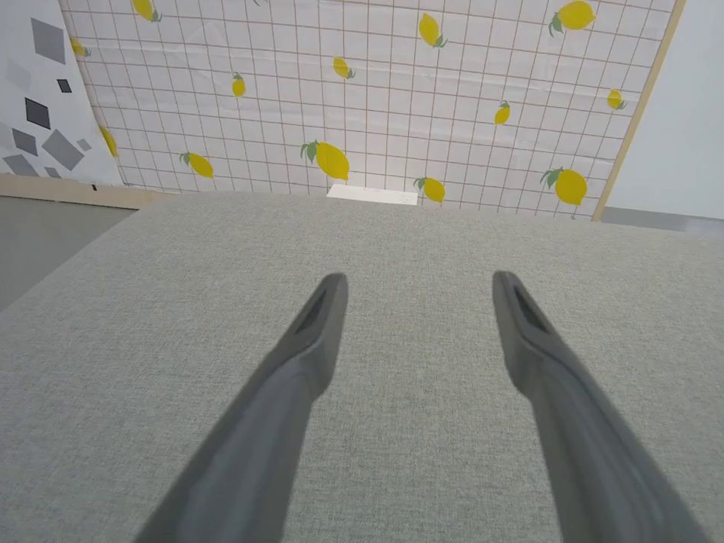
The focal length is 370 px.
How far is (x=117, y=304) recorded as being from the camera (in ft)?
0.952

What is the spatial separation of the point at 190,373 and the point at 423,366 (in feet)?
0.461

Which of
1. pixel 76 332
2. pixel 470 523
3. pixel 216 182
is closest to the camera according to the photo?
pixel 470 523

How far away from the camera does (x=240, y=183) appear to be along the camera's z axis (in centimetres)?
101.0

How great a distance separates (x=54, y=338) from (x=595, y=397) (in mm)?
321

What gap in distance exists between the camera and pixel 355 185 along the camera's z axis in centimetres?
95.1

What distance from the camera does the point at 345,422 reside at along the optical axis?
202 millimetres

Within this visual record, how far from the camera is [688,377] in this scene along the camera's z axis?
21.2cm

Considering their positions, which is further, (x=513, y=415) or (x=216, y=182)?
(x=216, y=182)

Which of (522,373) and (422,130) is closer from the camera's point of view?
(522,373)

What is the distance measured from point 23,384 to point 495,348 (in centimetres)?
29.0

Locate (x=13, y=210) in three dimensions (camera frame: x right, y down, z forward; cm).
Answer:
(-103.5, -18.4, 116.3)

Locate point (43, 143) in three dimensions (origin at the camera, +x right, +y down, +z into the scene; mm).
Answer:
(-857, -345, 1041)

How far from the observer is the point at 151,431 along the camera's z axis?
205 millimetres

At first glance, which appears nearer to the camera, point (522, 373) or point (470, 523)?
point (522, 373)

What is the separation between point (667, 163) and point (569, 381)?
125.1cm

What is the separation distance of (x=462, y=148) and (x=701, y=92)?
665 mm

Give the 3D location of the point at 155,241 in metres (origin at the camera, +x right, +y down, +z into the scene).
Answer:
(-0.194, -0.029, 0.367)

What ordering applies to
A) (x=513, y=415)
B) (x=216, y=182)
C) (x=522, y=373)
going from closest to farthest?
(x=522, y=373), (x=513, y=415), (x=216, y=182)

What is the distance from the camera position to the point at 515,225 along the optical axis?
38.7 centimetres

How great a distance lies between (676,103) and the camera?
84.0 cm

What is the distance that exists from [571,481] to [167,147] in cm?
112.3

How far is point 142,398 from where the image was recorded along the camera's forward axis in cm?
22.1
